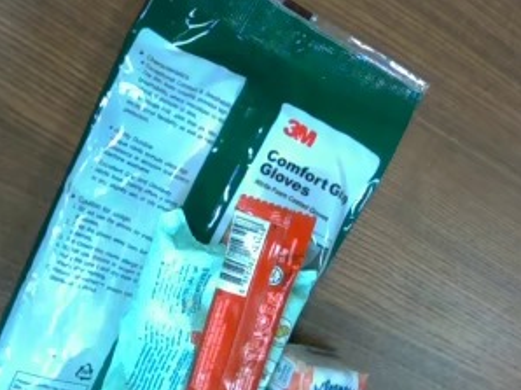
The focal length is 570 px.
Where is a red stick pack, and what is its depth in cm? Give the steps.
Pixel: (271, 229)
Edges: (203, 336), (266, 357)
Size in the image = √((266 − 203)² + (357 − 336)²) = 66 px
True size ≈ 2.7 cm
Distance from the camera = focal length × true size ÷ size in the image = 570 × 2.7 ÷ 66 = 23.3 cm
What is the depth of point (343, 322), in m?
0.300
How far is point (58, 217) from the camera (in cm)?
24.1
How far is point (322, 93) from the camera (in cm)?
26.4
